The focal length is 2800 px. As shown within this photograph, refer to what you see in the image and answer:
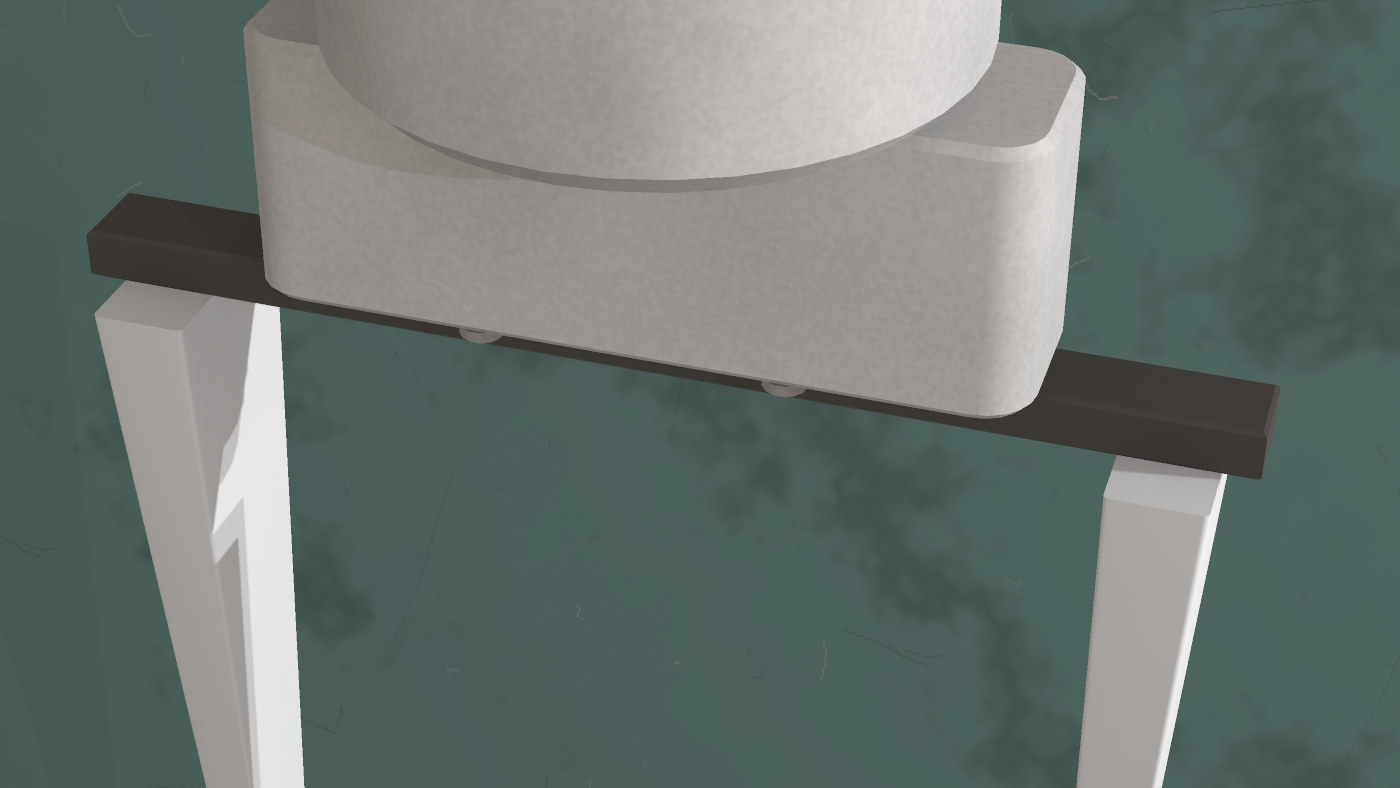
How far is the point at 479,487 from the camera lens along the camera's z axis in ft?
2.613

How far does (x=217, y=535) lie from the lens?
0.330 meters

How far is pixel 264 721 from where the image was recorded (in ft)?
1.162

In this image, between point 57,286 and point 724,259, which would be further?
point 57,286

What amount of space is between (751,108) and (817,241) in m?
0.028

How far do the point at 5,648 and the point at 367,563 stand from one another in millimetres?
127

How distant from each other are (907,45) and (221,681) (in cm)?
13.3

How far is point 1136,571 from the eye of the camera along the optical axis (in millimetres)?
290

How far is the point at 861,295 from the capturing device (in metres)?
0.282

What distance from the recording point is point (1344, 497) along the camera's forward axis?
2.381 feet

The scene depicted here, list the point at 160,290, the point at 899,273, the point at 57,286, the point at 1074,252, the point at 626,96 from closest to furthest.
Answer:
the point at 626,96
the point at 899,273
the point at 160,290
the point at 1074,252
the point at 57,286

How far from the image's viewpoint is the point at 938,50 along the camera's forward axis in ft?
0.867

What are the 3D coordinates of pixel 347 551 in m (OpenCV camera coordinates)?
(-0.102, 0.046, 0.814)

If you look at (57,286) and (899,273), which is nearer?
(899,273)

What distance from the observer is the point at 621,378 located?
775 millimetres

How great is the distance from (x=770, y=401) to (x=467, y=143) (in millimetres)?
506

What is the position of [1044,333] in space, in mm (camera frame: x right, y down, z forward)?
(35, -6, 286)

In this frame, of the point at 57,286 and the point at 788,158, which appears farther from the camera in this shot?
the point at 57,286

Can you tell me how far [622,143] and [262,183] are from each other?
0.059 metres

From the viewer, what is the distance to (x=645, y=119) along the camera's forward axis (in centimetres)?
25.4

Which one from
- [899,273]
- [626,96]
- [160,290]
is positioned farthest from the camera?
[160,290]

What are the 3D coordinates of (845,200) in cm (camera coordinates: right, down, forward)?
(1.4, -1.9, 27.7)

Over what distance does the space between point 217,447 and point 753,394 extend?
0.445 metres
